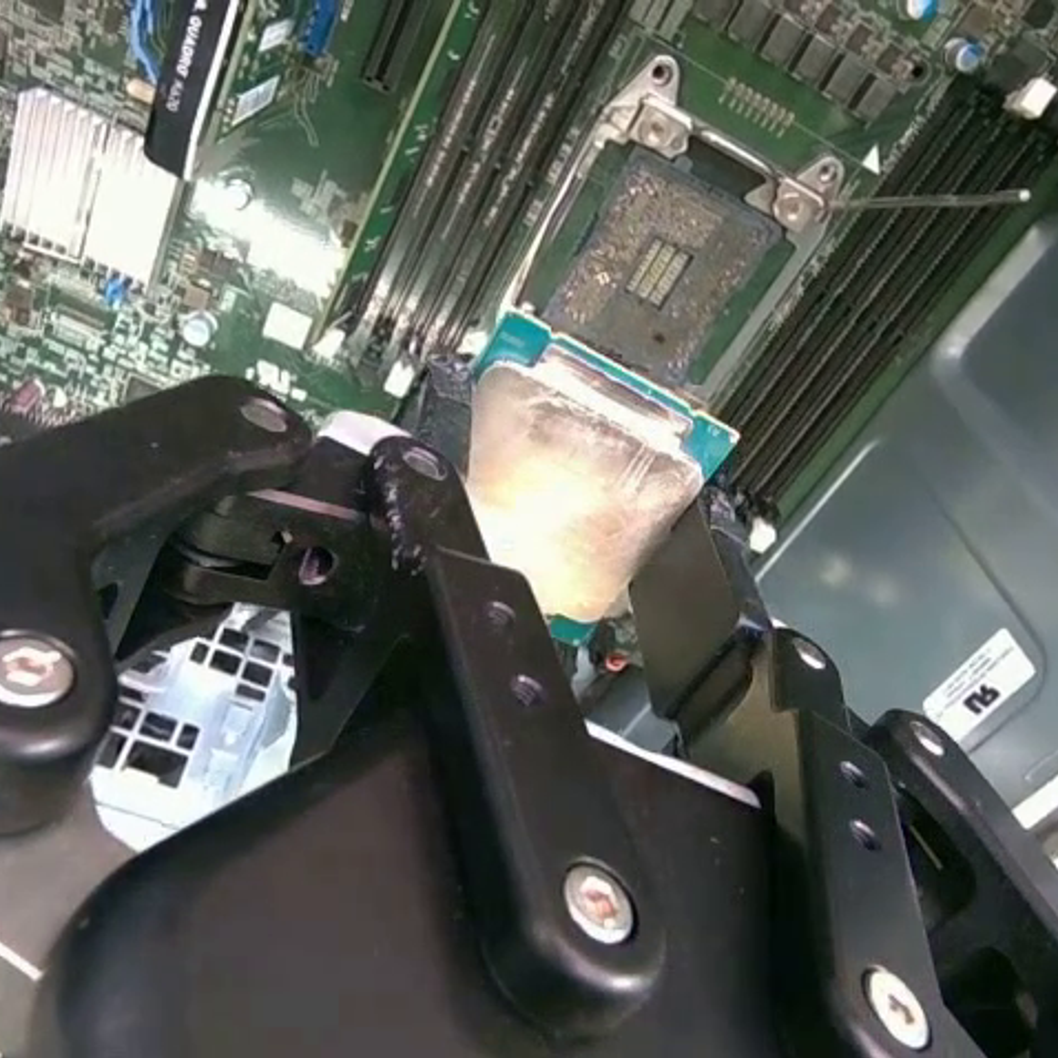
### Compared to 6 centimeters, is the silver heatsink near x=85, y=198 wider?
no

